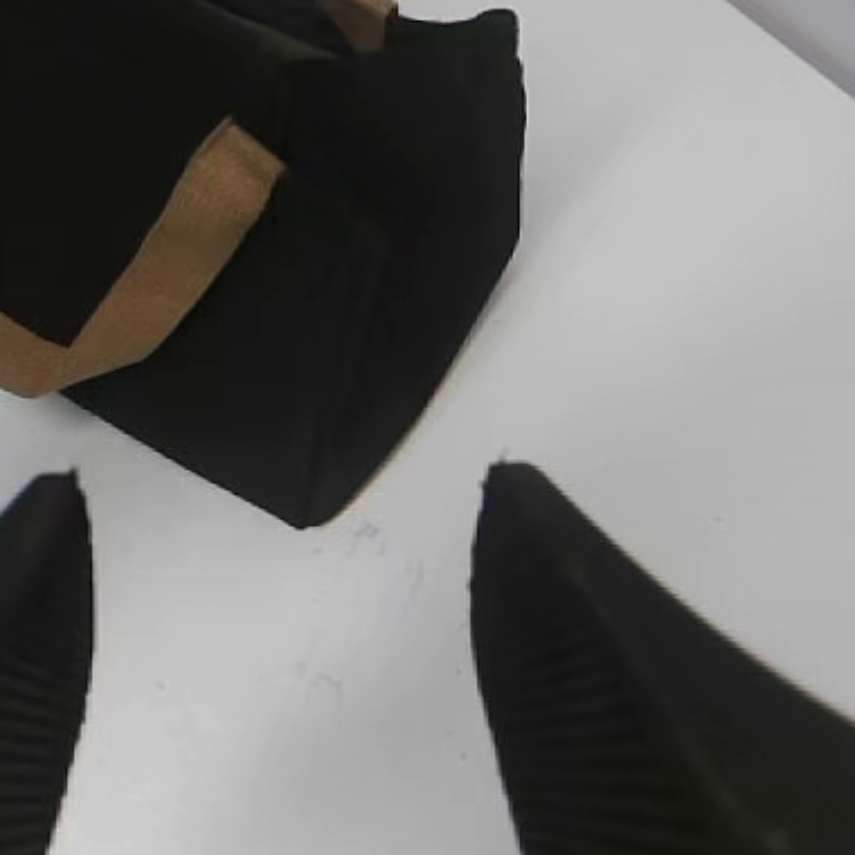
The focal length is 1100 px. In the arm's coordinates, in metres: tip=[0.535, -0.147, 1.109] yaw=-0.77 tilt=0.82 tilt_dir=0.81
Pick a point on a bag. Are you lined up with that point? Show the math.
Bag: at (93, 102)
Spot straight below the gripper: (287, 724)
Error right in the image ≈ -0.056 m
Error up in the image ≈ 0.166 m
Image right, in the arm's axes = (cos(yaw), sin(yaw)) = (cos(-0.77), sin(-0.77)) = (0.718, -0.696)
Image up, in the arm's axes = (-sin(yaw), cos(yaw)) = (0.696, 0.718)
Move = error right × image right + error up × image up = -0.056 × (0.718, -0.696) + 0.166 × (0.696, 0.718) = (0.075, 0.158) m
Goal = tip + move = (0.535, -0.147) + (0.075, 0.158) = (0.610, 0.011) m
Length of the move = √(0.075² + 0.158²) = 0.175 m
Lined up (within 0.02 m)? 0.175 ≥ 0.02, so no
